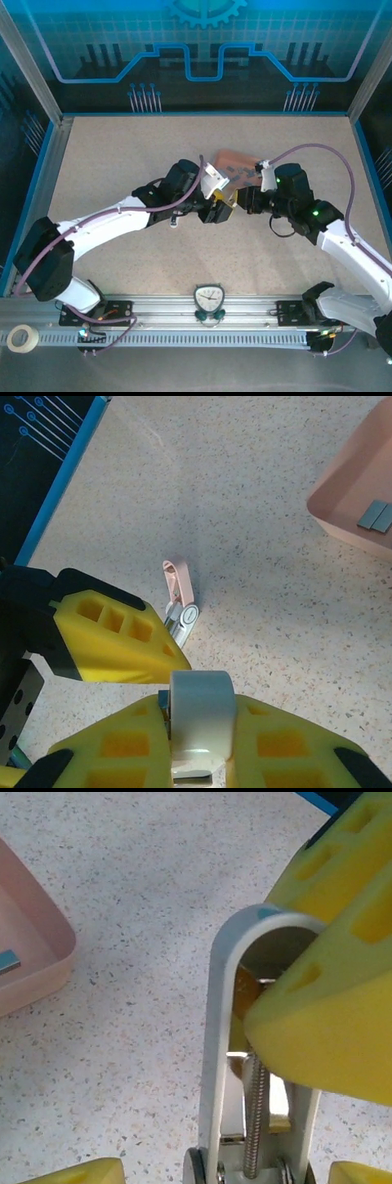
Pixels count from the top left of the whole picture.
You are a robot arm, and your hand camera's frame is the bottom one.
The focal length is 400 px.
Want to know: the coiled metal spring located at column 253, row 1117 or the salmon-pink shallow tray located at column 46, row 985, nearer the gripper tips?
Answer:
the coiled metal spring
